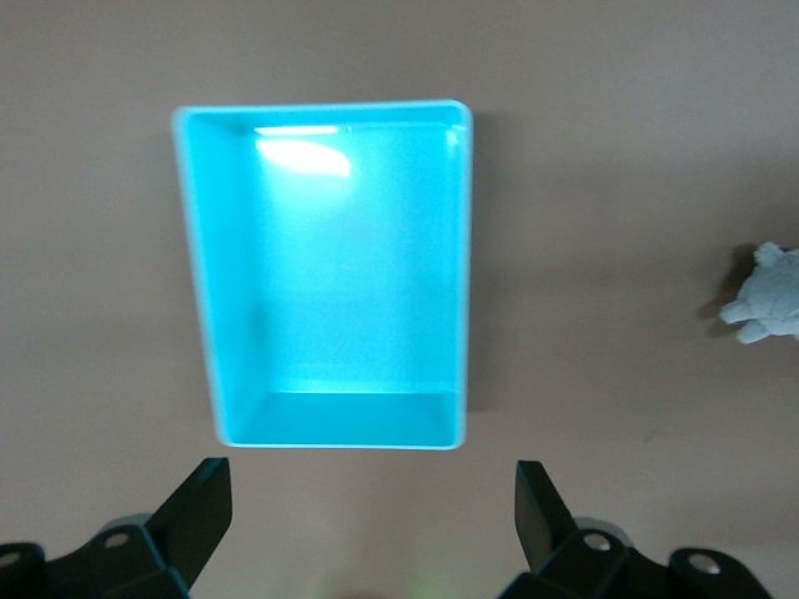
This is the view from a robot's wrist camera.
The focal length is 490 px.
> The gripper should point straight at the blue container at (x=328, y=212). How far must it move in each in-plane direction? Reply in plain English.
Needs 7.0 centimetres to the left and 12.9 centimetres up to point at the blue container.
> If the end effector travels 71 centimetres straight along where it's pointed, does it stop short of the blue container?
no
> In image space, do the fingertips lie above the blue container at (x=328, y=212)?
No.
